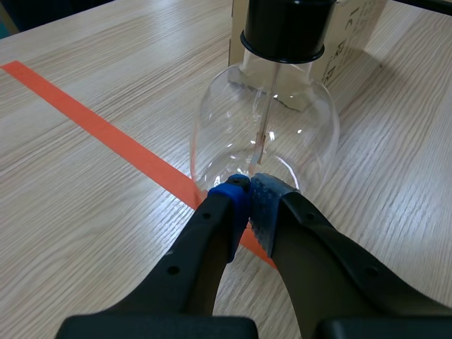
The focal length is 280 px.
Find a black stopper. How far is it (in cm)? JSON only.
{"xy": [286, 29], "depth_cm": 11.3}
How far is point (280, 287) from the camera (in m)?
0.173
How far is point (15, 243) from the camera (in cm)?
18.1
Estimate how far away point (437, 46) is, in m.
0.386
